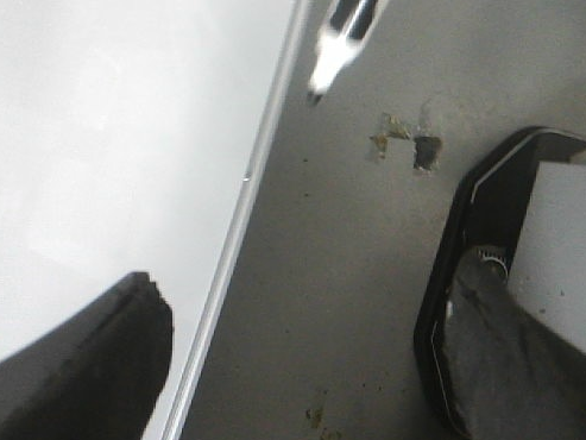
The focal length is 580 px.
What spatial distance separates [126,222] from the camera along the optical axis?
1.236 ft

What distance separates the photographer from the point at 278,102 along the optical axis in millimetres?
458

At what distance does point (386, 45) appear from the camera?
110.9 cm

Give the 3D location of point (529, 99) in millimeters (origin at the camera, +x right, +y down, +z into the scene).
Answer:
(442, -225, 1071)

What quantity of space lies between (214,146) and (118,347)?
1.084 ft

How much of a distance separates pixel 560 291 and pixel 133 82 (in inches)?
24.27

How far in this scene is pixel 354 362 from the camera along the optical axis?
3.587ft

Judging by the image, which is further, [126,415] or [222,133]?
[222,133]

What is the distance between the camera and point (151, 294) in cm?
11.2

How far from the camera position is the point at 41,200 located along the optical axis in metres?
0.33

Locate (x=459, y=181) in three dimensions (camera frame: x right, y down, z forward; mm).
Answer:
(311, -72, 1081)

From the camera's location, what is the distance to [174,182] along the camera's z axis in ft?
1.30

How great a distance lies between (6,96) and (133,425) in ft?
0.81

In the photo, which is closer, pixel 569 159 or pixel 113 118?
pixel 113 118

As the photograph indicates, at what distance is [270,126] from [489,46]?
0.79 m

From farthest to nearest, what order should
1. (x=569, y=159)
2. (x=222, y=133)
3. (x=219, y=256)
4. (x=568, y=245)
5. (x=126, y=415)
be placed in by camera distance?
1. (x=569, y=159)
2. (x=568, y=245)
3. (x=219, y=256)
4. (x=222, y=133)
5. (x=126, y=415)

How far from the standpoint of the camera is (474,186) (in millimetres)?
990

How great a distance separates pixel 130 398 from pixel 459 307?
6.3 centimetres

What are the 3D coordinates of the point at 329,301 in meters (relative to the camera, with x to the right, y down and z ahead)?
(0.069, 0.152, 1.101)

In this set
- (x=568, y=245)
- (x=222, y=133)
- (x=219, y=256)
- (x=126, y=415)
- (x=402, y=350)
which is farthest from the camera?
(x=402, y=350)

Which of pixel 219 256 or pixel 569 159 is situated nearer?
pixel 219 256

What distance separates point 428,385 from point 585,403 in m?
1.02

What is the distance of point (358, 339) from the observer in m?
1.09
